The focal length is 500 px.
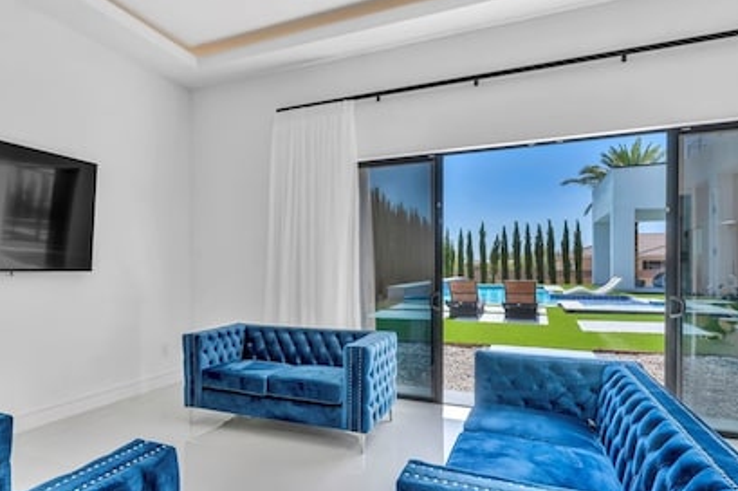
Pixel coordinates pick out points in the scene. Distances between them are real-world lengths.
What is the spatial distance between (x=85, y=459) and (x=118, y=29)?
3.49 metres

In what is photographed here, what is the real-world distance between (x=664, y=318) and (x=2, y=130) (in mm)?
5364

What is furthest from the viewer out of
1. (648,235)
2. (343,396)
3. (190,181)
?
(190,181)

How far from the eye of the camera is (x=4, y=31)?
11.4 feet

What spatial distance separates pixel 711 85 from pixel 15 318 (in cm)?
551

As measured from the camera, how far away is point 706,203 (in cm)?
428

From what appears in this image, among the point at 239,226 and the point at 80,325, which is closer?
the point at 80,325

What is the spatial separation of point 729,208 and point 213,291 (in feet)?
15.2

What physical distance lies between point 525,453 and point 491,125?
3021 mm

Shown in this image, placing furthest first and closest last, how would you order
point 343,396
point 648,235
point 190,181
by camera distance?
point 190,181
point 648,235
point 343,396

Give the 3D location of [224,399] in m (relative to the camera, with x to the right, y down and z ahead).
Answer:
(-1.18, 1.25, 3.82)

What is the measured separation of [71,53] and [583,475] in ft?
15.5

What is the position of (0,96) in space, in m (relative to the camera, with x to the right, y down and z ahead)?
(-2.80, -1.14, 3.43)

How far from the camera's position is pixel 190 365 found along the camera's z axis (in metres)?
3.88

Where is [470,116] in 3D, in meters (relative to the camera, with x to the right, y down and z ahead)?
(0.84, -1.13, 4.69)

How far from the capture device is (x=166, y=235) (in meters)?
5.18

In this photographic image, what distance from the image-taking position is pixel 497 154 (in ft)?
17.2

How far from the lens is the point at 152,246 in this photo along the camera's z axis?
16.3 ft

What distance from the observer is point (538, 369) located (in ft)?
10.2

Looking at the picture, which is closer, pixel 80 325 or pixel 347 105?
pixel 80 325

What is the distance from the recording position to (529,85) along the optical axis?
4527 millimetres

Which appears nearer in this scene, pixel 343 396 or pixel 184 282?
pixel 343 396

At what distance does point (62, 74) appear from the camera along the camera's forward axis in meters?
3.94
